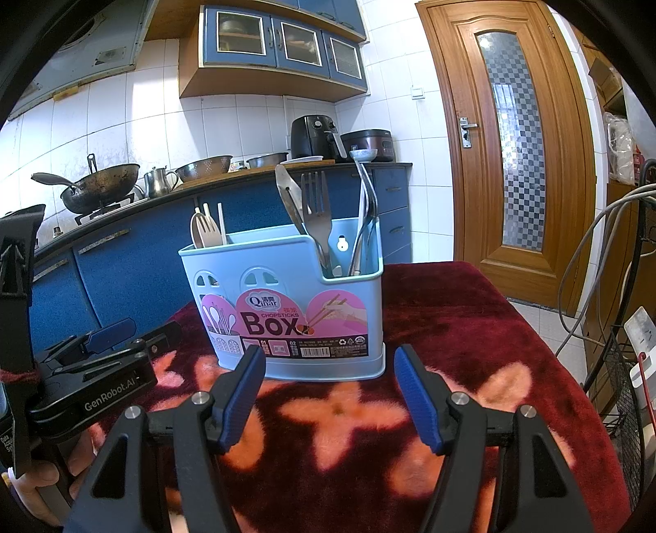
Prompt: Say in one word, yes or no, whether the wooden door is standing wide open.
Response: No

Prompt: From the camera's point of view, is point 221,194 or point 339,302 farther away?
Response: Point 221,194

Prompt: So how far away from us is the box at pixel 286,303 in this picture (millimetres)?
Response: 203 mm

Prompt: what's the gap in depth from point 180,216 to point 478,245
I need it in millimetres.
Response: 709 mm

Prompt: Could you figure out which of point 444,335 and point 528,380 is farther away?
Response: Point 444,335

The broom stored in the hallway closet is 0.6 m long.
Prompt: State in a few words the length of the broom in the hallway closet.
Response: 0.6 m

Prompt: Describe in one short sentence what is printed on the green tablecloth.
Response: The tablecloth is dark red, not green, and has an orange floral pattern.

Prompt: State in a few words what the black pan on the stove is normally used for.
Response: Frying or cooking food

